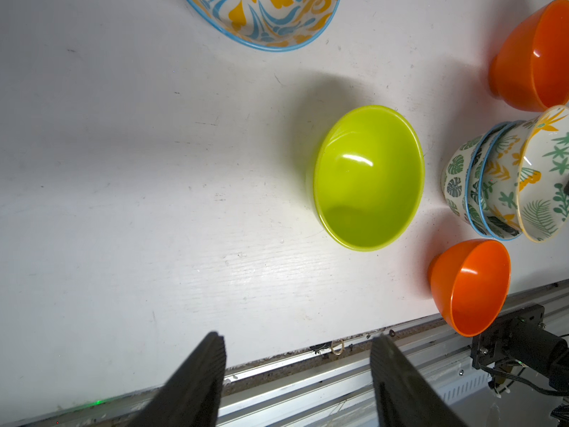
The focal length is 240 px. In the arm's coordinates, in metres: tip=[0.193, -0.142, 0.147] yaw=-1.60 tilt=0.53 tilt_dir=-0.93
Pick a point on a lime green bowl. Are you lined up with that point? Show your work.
Lime green bowl: at (369, 169)
Spot straight below the gripper: (237, 246)
Error right in the image ~ 0.127 m
Error up in the image ~ 0.064 m
Image right, in the arm's axes = (cos(yaw), sin(yaw)) = (cos(-1.60), sin(-1.60)) = (-0.029, -1.000)
Image up, in the arm's axes = (-sin(yaw), cos(yaw)) = (1.000, -0.029)
Move = error right * image right + error up * image up = 0.127 * (-0.029, -1.000) + 0.064 * (1.000, -0.029) = (0.060, -0.129) m
Target = tip + move = (0.193, -0.142) + (0.060, -0.129) = (0.253, -0.271) m
Distance to move = sqrt(0.060**2 + (-0.129)**2) = 0.142 m
Lined up (within 0.02 m)? 0.142 >= 0.02, so no
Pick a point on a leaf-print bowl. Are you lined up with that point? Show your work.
Leaf-print bowl: at (535, 157)
Spot straight below the gripper: (237, 246)
Error right in the image ~ 0.310 m
Error up in the image ~ 0.076 m
Image right, in the arm's axes = (cos(yaw), sin(yaw)) = (cos(-1.60), sin(-1.60)) = (-0.029, -1.000)
Image up, in the arm's axes = (-sin(yaw), cos(yaw)) = (1.000, -0.029)
Move = error right * image right + error up * image up = 0.310 * (-0.029, -1.000) + 0.076 * (1.000, -0.029) = (0.067, -0.312) m
Target = tip + move = (0.193, -0.142) + (0.067, -0.312) = (0.260, -0.454) m
Distance to move = sqrt(0.067**2 + (-0.312)**2) = 0.319 m
Lined up (within 0.02 m)? 0.319 >= 0.02, so no
